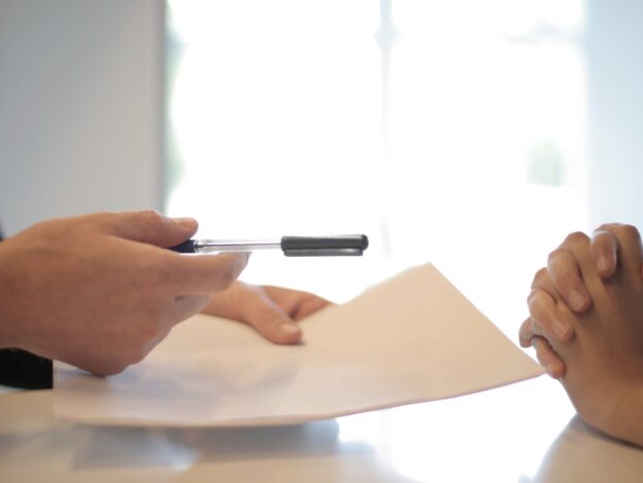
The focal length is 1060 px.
how big is the document seen at (313, 371) lengthwise
In cm, please. Leave out the unit.
26.7

How far should the jaws open to grab the pen seen at (285, 245) (cm)? Leave out the unit.
1.1

How far away does the pen seen at (285, 245) sit from the point where this was shot (cm)? Leave out the unit.
62.2

Quick one: depth of the document seen at (313, 371) (cm)? Leave out the unit.
62.9

